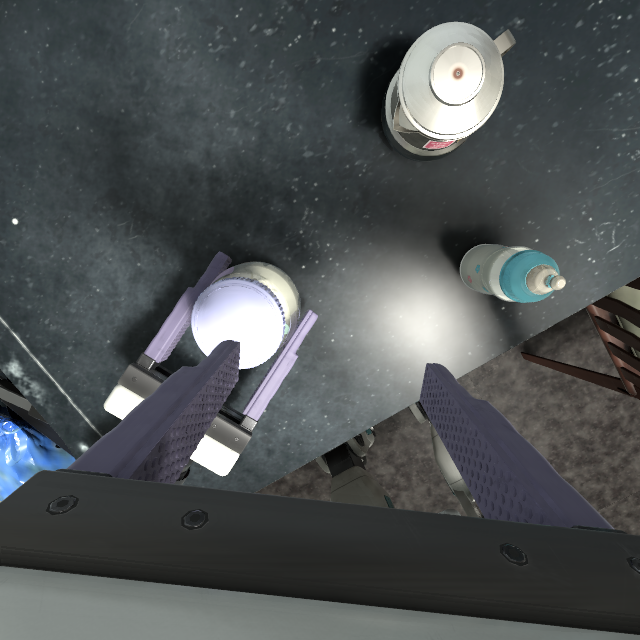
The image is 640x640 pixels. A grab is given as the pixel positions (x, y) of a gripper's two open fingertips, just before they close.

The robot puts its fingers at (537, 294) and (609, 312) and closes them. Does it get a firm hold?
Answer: No

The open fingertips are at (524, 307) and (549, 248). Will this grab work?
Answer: Yes

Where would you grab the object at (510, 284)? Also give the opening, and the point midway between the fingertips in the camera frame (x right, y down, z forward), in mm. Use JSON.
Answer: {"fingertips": [[522, 311], [544, 243]], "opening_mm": 55, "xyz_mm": [171, -33, 285]}

